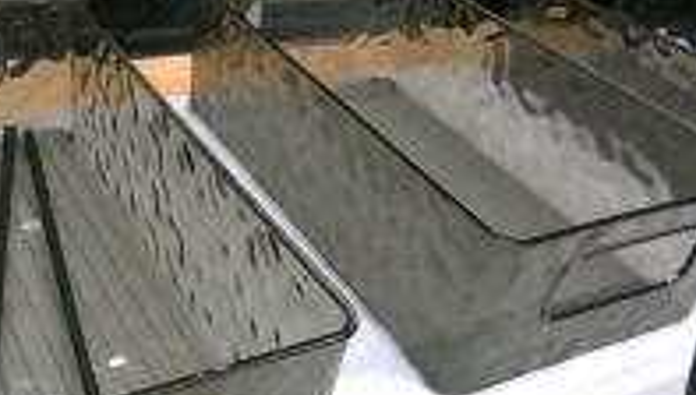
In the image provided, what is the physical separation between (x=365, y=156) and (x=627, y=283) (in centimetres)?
16.0

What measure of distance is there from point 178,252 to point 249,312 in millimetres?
60

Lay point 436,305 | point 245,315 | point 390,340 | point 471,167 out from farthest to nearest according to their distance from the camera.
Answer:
1. point 471,167
2. point 390,340
3. point 436,305
4. point 245,315

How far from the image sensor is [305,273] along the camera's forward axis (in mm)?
230

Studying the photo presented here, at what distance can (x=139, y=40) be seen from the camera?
1.994 m

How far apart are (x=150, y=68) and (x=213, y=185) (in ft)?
0.978

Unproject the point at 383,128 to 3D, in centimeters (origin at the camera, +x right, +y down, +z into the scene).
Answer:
(1.9, -4.1, 47.2)

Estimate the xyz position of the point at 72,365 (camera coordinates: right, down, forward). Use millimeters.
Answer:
(-102, 62, 271)

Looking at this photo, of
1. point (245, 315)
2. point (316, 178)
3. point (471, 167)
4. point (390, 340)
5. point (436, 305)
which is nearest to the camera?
point (245, 315)

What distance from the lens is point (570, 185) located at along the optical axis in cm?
42.7

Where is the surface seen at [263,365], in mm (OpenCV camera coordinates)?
(-22, 43, 191)

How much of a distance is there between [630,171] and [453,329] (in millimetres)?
158

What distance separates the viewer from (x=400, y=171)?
0.968 feet

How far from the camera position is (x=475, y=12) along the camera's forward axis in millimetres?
464

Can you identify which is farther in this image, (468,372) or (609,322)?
(609,322)

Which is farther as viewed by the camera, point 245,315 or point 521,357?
point 521,357

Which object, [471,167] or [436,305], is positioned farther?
[471,167]

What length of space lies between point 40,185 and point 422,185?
0.604ft

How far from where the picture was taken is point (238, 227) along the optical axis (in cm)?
26.0

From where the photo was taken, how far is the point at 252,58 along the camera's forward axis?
38.2 cm

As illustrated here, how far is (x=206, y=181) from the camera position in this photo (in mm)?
275

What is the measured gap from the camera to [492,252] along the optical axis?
264 mm

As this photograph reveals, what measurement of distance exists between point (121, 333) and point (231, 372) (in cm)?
12.0
